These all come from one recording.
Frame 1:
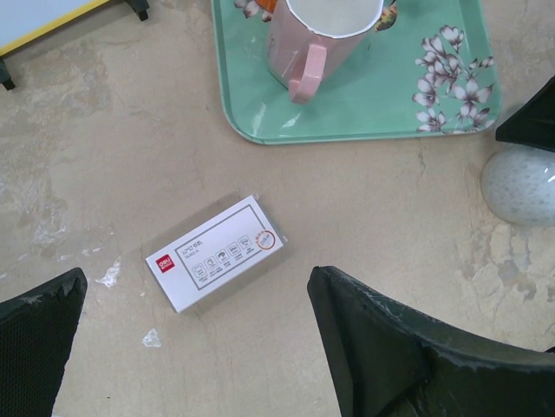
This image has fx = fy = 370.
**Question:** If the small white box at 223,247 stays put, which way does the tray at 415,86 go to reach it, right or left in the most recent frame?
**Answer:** left

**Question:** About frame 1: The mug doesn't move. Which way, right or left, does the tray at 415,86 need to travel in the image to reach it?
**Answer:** left

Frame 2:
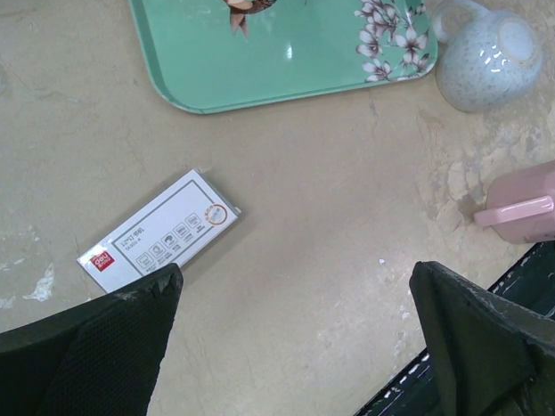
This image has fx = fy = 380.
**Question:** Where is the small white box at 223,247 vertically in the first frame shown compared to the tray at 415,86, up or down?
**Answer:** down

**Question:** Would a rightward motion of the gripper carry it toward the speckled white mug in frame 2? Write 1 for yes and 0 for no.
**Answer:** 1

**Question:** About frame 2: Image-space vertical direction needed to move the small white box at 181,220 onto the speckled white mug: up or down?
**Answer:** up

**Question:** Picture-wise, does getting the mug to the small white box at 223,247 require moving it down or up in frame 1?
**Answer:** down

